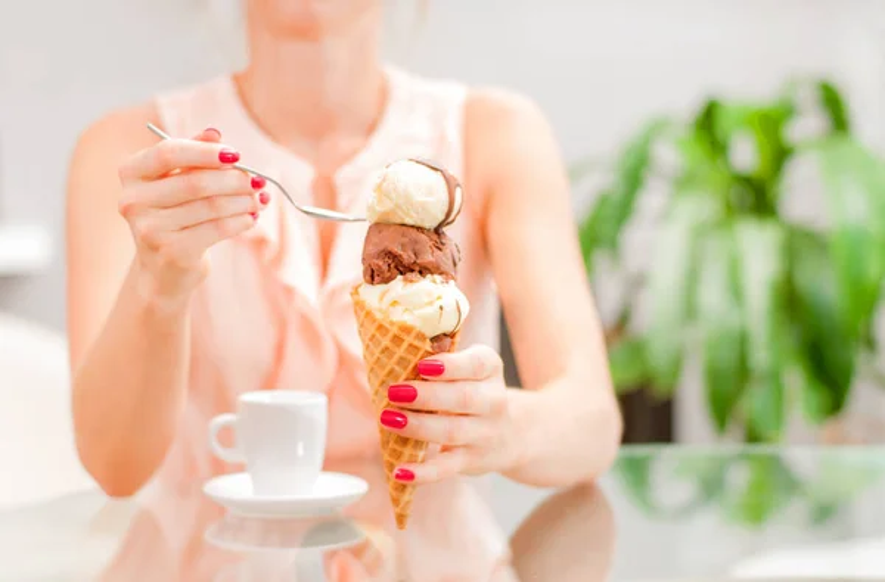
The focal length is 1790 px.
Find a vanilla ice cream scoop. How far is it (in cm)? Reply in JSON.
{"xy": [419, 302], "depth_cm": 104.9}
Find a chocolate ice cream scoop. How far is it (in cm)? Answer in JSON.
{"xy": [407, 252], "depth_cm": 105.6}
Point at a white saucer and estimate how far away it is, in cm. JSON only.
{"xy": [285, 504], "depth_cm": 117.8}
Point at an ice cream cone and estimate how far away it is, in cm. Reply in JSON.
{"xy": [384, 372], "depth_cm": 107.6}
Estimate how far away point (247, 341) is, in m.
1.537
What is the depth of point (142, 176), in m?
1.095
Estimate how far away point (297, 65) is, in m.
1.536
